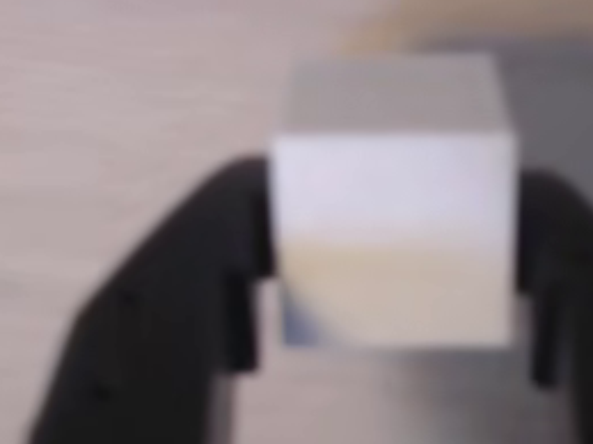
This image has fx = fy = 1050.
[request] I'd like to know the distance between the white block near (392, 204) and the point at (539, 44). Report lengths in inches.
[reply] 2.1 inches
[request] I'd like to know the distance between the point at (111, 424) and the point at (584, 106). Report lengths in inches.
[reply] 3.8 inches
[request] I'd like to know the distance between the point at (156, 156) and the point at (463, 330). Report lengths in inches.
[reply] 2.7 inches
